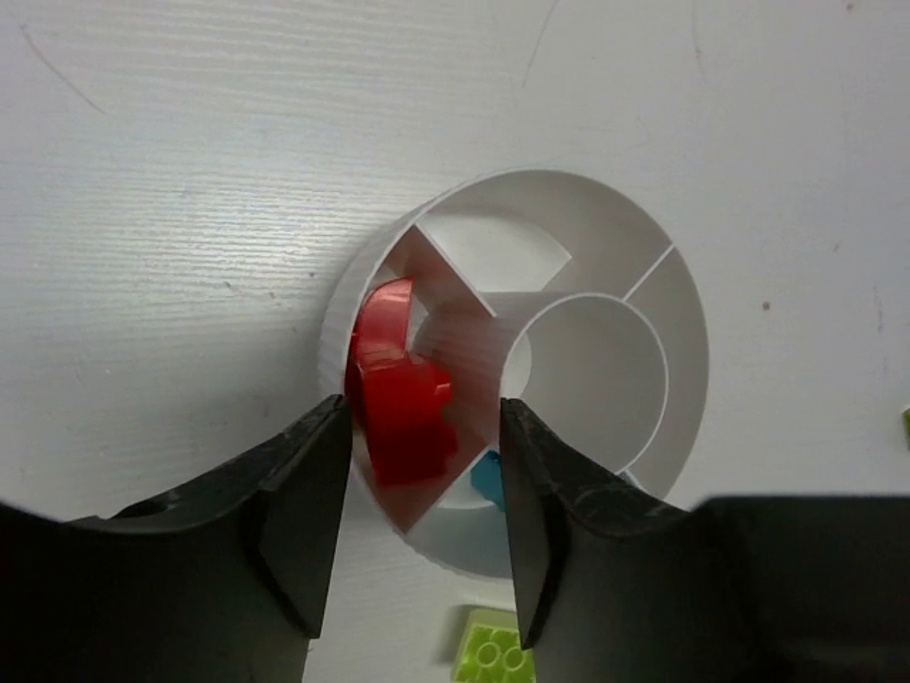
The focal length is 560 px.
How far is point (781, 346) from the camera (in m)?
0.363
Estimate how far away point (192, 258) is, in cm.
24.2
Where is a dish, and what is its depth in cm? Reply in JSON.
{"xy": [683, 327], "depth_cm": 22.6}
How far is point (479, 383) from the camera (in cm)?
18.2
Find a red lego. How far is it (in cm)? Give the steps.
Position in the image: (401, 389)
Opposite edges: (367, 298), (430, 481)
Size in the image = sqrt((430 - 367)**2 + (481 - 298)**2) = 194 px
True size ~ 6.4 cm
Distance from the camera = focal length * true size / size in the image = 560 * 6.4 / 194 = 18.5 cm
